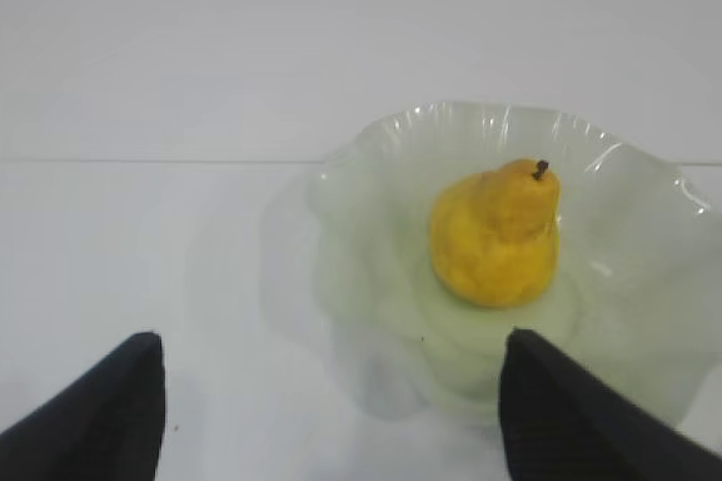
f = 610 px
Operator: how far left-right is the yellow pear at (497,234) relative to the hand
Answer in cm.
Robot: right 8
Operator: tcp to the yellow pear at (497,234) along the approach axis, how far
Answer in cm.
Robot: 18
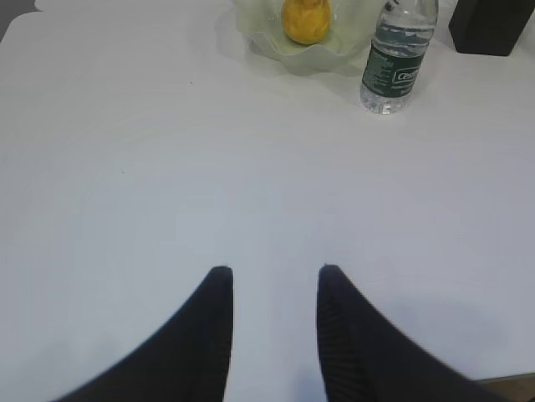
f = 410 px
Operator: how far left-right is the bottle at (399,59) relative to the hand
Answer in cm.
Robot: right 13
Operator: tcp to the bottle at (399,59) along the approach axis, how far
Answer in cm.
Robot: 36
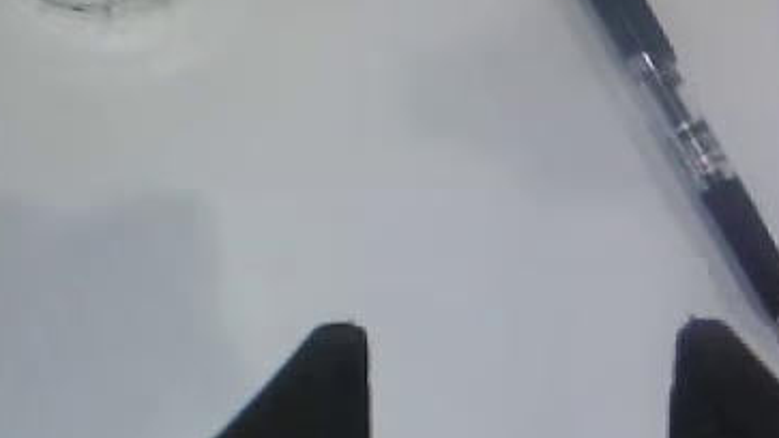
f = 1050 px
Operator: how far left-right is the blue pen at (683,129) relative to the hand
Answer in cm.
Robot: right 5
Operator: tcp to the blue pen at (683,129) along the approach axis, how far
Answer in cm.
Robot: 17
